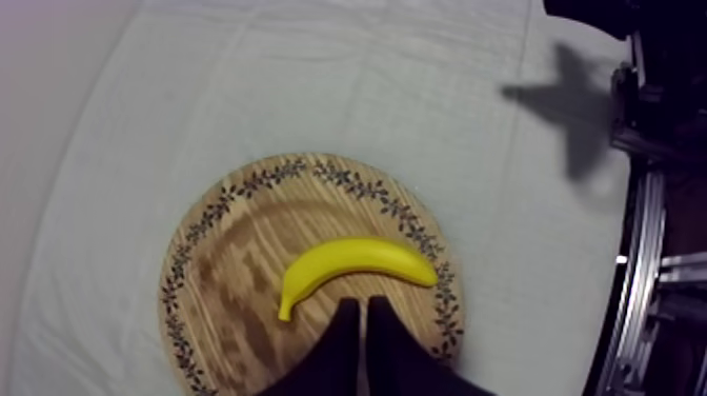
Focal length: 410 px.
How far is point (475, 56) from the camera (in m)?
0.437
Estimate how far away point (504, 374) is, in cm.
36.2
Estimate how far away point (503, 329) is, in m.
0.373
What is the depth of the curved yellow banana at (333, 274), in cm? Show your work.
True size: about 13.7 cm
Edge pixels: (283, 287), (420, 253)
Apparent size = sqrt((420 - 283)^2 + (287 - 253)^2) = 141 px
Depth = focal length * true size / apparent size = 410 * 13.7 / 141 = 39.8 cm
